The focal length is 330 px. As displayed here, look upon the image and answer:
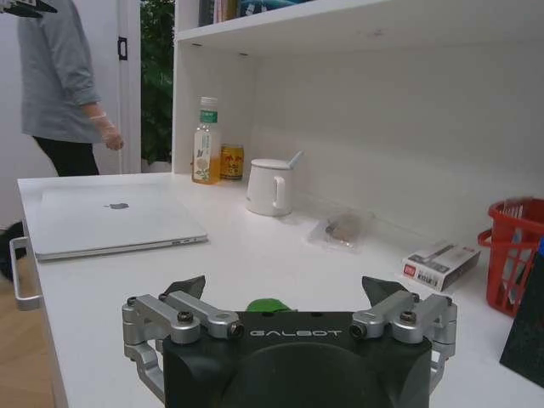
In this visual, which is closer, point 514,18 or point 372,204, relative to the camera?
point 514,18

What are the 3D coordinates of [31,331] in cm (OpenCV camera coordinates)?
(-87.6, 45.9, 121.9)

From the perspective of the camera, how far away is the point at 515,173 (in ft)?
1.595

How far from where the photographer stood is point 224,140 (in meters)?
0.946

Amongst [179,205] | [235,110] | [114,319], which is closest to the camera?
[114,319]

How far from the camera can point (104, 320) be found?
30.3 cm

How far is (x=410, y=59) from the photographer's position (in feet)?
1.928

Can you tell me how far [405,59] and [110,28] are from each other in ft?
6.193

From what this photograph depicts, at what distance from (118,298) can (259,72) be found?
2.523ft

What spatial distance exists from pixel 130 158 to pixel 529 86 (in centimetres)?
211.1

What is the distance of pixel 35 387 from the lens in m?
0.993

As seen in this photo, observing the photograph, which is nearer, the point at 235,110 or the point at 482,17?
the point at 482,17

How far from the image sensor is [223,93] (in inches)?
35.31

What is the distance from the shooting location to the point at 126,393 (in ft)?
0.764

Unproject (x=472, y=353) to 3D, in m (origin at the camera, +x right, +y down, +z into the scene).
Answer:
(0.192, 0.137, 0.309)

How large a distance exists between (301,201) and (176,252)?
36.8 centimetres

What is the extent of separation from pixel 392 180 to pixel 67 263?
1.817 feet

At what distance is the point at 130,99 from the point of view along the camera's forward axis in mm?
2049

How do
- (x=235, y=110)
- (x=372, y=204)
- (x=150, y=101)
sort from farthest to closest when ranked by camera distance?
1. (x=150, y=101)
2. (x=235, y=110)
3. (x=372, y=204)

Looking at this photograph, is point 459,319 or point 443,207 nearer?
point 459,319

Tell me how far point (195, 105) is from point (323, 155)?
1.176ft

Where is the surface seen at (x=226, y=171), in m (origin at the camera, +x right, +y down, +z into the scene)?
(-0.105, -0.091, 0.849)

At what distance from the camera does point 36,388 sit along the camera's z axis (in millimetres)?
990
